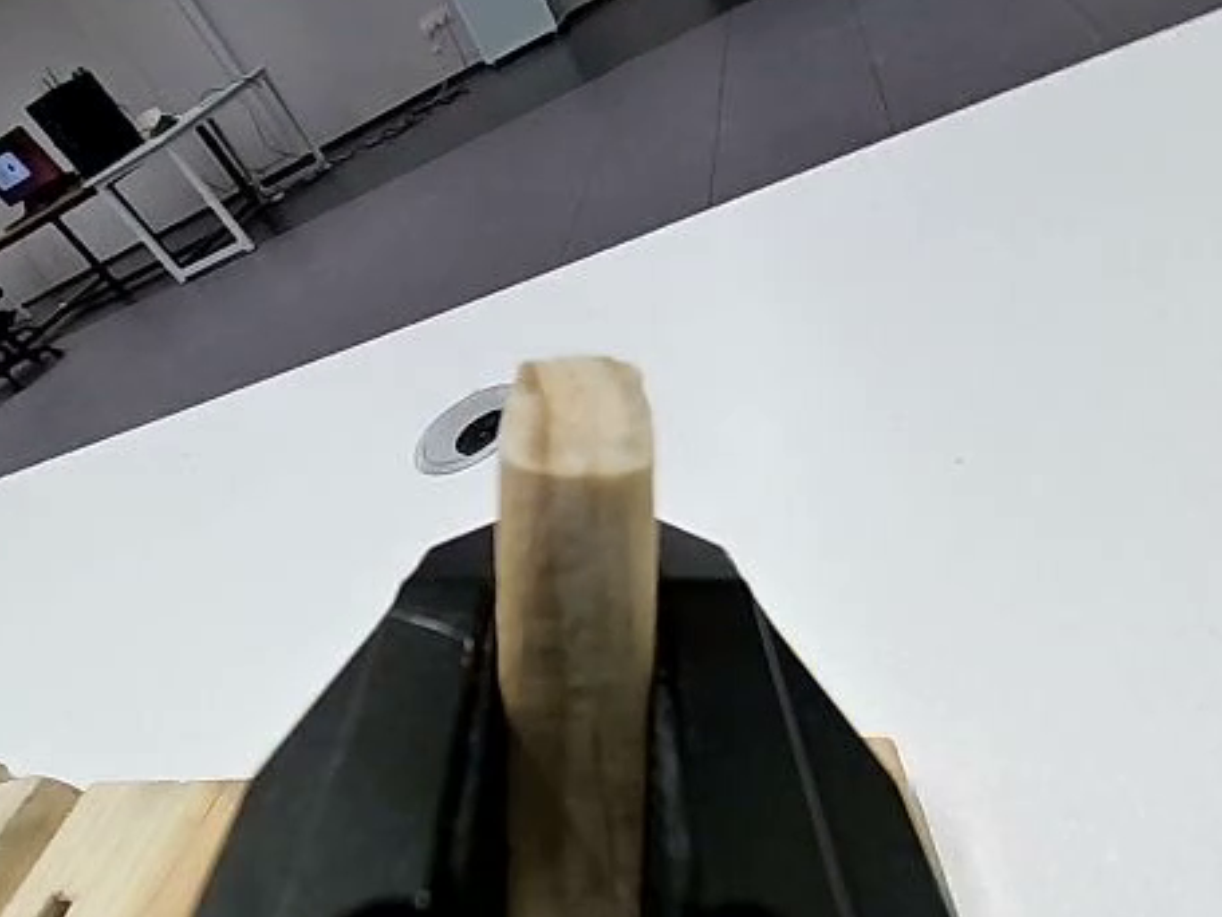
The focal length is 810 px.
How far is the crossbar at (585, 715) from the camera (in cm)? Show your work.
True size ≈ 1.2 cm
Edge pixels: (505, 715), (647, 715)
Apparent size = 647 − 505 = 142 px
Depth = focal length × true size ÷ apparent size = 810 × 1.2 ÷ 142 = 6.8 cm
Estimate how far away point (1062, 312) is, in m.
0.243
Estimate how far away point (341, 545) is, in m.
0.340
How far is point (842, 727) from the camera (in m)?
0.063
